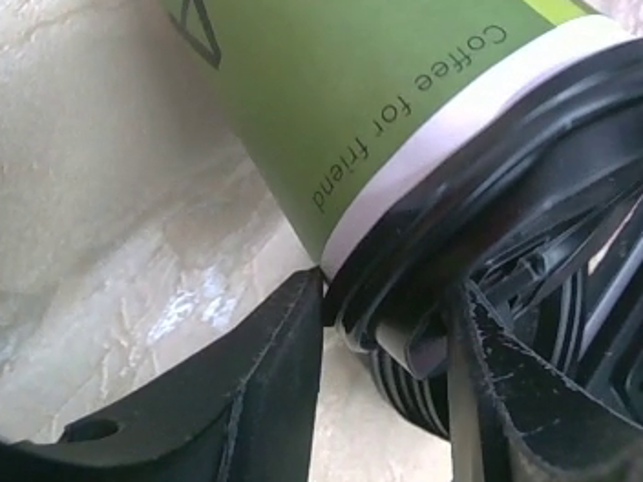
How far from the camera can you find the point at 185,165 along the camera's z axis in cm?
21.4

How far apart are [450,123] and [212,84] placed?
0.067 m

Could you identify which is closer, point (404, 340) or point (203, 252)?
point (404, 340)

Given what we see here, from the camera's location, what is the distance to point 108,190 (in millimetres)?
204

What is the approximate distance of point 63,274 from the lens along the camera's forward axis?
20.2 centimetres

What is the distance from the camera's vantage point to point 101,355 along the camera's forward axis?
21.3 centimetres

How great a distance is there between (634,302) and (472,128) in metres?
0.285

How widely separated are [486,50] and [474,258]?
0.036m

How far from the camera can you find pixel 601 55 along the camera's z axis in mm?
116

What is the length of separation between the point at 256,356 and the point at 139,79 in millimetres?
125

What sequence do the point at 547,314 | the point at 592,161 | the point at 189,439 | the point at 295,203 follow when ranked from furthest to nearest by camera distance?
1. the point at 547,314
2. the point at 295,203
3. the point at 592,161
4. the point at 189,439

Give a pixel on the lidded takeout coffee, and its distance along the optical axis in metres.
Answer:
[357,39], 0.128 metres

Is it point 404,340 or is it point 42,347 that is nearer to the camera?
point 404,340

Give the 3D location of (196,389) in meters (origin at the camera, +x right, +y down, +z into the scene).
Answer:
(-0.015, 0.018, 0.090)

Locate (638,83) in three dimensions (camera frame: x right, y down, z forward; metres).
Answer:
(0.056, -0.028, 0.117)

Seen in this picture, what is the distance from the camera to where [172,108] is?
0.208 meters

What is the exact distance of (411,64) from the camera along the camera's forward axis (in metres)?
0.122

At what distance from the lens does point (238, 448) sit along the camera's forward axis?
7.6 cm
